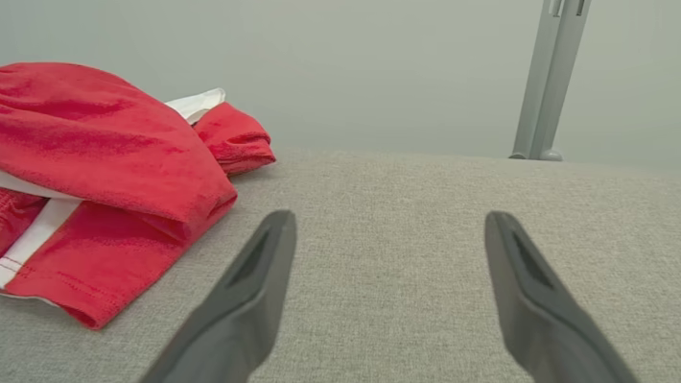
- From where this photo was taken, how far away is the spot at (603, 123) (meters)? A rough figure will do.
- 0.66 m
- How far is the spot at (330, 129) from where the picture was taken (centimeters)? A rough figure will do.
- 68 cm
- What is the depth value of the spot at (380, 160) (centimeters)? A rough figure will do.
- 42 cm
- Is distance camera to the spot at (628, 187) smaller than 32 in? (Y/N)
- Y
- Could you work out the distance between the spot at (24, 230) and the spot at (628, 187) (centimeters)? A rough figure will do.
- 44 cm
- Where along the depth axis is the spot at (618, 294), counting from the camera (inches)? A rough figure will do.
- 11 in
